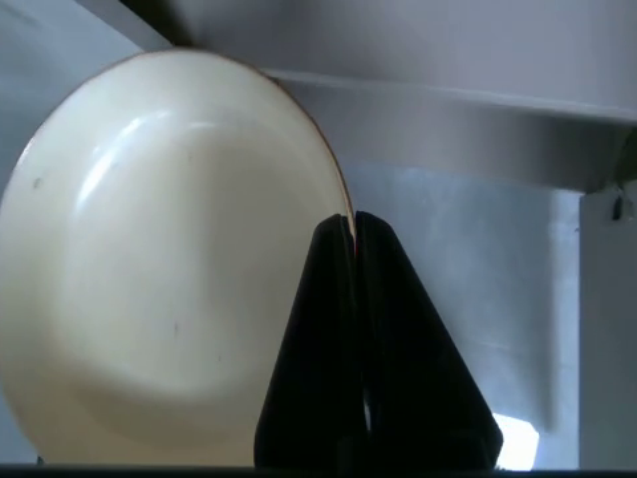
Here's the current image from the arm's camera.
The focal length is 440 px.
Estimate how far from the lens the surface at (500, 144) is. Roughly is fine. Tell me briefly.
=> From where the picture was taken, the surface at (500, 144) is about 23 inches away.
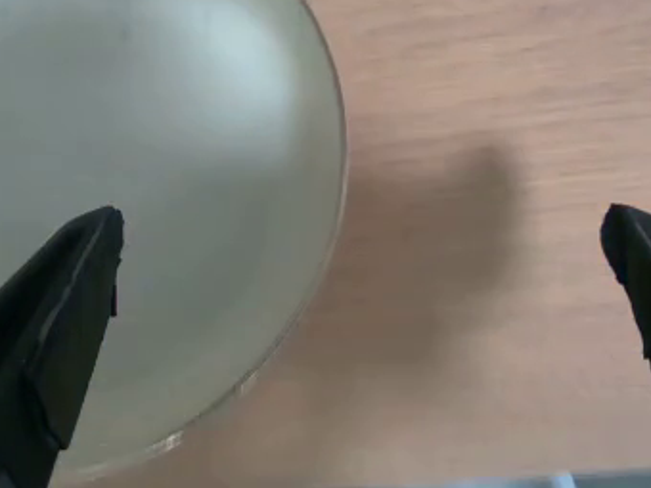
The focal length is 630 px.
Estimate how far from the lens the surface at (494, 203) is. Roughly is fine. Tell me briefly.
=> From where the picture was taken, the surface at (494, 203) is about 7 inches away.
